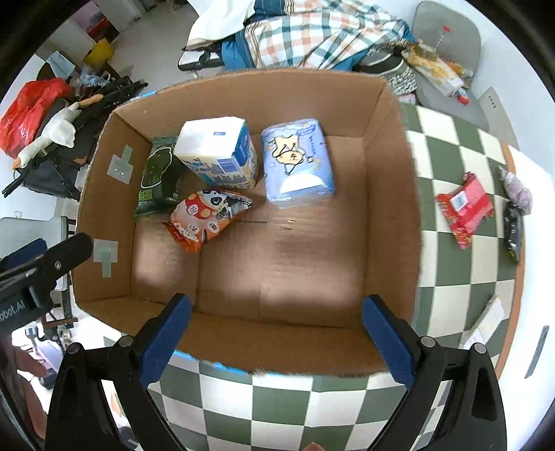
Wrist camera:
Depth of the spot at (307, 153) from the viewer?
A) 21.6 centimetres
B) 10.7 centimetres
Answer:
A
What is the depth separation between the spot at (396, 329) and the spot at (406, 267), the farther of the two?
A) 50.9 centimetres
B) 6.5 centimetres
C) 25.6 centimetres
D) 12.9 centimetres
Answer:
B
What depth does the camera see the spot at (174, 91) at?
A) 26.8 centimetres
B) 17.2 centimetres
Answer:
B
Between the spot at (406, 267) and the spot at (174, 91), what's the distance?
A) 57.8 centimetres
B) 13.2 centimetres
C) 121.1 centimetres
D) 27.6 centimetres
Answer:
D
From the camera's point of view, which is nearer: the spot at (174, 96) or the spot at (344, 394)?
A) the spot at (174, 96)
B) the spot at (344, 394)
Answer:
A
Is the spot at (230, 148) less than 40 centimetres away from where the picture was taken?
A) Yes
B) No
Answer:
A
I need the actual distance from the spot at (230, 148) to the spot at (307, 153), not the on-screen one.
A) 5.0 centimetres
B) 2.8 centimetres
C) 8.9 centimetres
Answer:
C
